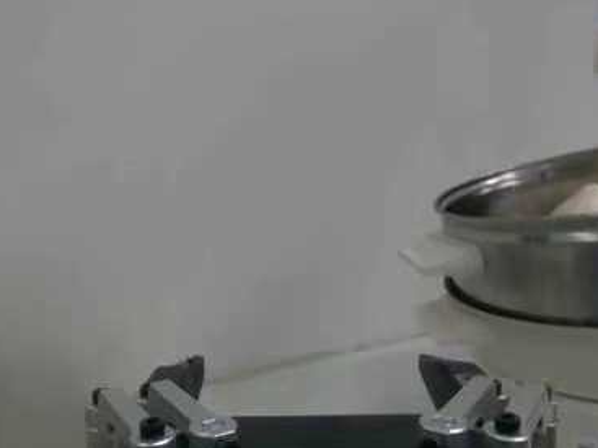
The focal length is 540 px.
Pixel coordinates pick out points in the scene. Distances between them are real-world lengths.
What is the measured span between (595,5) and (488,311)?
1.705 ft

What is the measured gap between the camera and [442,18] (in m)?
0.692

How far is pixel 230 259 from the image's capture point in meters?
0.720

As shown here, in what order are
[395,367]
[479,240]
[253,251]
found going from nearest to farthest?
[479,240], [395,367], [253,251]

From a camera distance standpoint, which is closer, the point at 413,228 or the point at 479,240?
the point at 479,240

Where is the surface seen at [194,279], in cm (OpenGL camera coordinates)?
(-14.1, -7.5, -72.0)

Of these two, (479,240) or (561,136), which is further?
(561,136)

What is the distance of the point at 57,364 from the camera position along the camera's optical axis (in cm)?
72.4

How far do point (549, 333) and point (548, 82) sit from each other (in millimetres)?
468

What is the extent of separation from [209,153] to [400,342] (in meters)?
0.360

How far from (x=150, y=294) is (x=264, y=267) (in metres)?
0.159

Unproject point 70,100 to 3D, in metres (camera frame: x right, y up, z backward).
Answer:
(-0.289, 0.156, -0.674)

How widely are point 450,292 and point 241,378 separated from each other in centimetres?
37.9

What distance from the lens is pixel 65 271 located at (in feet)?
2.315

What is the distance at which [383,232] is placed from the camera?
28.71 inches

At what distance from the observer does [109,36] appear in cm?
66.6

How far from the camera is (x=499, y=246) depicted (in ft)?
1.221

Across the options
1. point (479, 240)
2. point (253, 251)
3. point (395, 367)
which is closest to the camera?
point (479, 240)

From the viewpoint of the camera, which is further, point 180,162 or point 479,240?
point 180,162

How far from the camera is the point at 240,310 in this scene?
2.400ft

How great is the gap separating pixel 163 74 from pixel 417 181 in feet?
1.176

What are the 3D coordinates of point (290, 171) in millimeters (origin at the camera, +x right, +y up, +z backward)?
(-11, 68, -708)

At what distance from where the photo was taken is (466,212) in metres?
0.500
